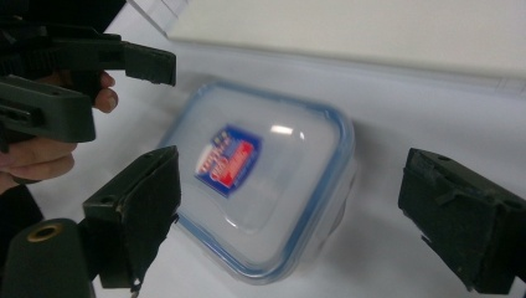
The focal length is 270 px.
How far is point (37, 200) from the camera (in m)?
0.340
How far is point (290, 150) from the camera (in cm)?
13.3
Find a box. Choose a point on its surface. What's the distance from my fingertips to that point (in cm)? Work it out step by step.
Where the fingertips would meet: at (283, 164), depth ~ 11.2 cm
Box: at (263, 142), depth ~ 14.2 cm
Ahead = object depth - fingertip depth = 14.2 - 11.2 = 3.0 cm
Right of the fingertips ~ -0.8 cm
Down from the fingertips ~ -1.0 cm
Distance = sqrt(ahead**2 + right**2 + down**2) = sqrt(3.0**2 + (-0.8)**2 + (-1.0)**2) = 3.3 cm
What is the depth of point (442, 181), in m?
0.071
